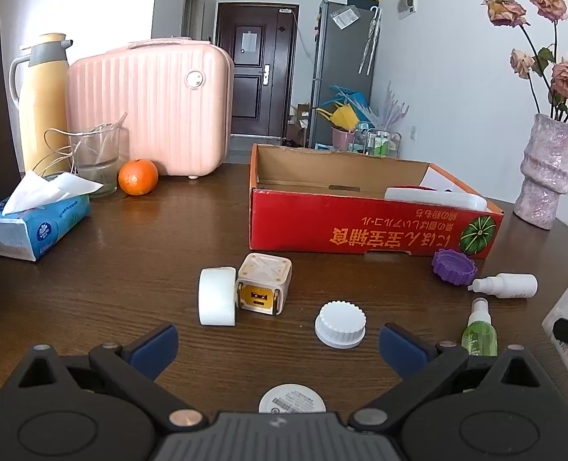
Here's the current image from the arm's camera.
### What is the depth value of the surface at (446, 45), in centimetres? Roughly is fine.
Approximately 131 cm.

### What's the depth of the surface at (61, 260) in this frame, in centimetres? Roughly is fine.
That's 29 cm.

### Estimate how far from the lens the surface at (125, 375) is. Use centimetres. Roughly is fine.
I'd say 7 cm.

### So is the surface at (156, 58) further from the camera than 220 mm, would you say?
Yep

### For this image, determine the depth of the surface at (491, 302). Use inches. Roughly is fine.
11 in or so.

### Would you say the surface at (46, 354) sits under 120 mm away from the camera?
Yep

